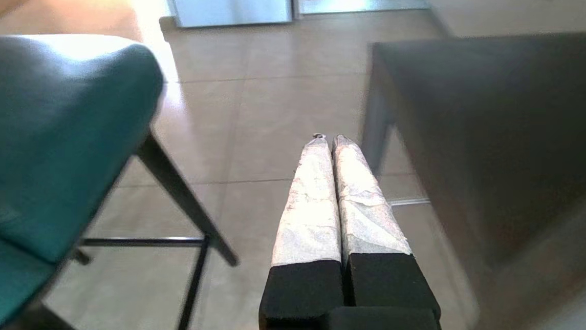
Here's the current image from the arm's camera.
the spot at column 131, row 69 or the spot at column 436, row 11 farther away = spot at column 436, row 11
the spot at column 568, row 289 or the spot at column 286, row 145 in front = spot at column 568, row 289
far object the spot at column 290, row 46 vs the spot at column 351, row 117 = spot at column 290, row 46
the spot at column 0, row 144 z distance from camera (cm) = 27.0
